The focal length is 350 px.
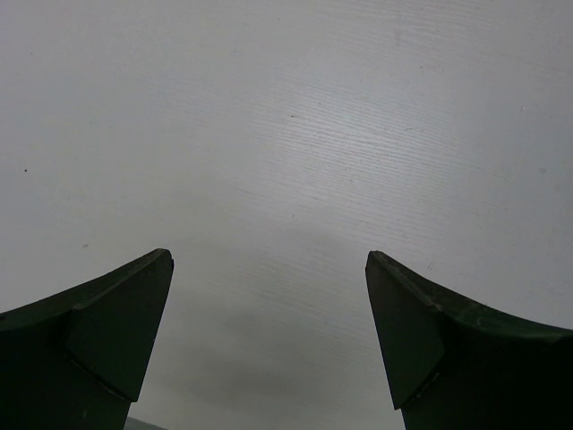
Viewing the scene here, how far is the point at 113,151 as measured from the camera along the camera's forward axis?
1.020 ft

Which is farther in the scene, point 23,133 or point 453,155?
point 23,133

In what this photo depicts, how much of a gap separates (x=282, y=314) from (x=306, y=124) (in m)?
0.16

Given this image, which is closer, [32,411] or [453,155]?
[32,411]

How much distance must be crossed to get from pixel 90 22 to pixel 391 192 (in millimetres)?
307

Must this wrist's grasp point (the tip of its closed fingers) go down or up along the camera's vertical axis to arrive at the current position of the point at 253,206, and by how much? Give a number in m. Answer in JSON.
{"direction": "up", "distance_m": 0.027}

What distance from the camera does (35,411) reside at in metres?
0.07

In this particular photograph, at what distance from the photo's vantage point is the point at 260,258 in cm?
30.0

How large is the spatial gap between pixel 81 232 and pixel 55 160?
0.229 feet

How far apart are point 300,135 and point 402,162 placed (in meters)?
0.09

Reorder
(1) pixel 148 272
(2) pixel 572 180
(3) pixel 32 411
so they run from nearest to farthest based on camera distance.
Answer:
(3) pixel 32 411, (1) pixel 148 272, (2) pixel 572 180

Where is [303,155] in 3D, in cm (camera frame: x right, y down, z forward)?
(2.1, -5.3, 29.9)

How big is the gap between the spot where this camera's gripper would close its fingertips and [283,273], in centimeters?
15.2

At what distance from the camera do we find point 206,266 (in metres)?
0.30

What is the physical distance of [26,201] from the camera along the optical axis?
316 mm

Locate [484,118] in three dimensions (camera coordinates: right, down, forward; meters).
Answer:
(0.170, -0.083, 0.289)

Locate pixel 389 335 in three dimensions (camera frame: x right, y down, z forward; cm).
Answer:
(3.7, 4.0, 11.9)

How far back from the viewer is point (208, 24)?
0.31 m

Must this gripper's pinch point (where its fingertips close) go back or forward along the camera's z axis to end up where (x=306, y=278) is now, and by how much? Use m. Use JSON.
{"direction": "forward", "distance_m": 0.148}

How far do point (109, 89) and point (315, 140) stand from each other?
190 millimetres

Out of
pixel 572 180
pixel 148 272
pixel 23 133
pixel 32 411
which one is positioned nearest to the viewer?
pixel 32 411

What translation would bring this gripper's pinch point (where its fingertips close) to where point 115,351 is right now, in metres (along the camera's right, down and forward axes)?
(-0.043, 0.022, -0.047)

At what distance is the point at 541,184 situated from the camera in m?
0.28

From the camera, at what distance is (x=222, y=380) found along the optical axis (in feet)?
0.99

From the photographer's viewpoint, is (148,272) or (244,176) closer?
(148,272)

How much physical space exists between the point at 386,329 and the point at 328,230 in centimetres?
17.8

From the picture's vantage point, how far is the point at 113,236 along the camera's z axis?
0.31 meters
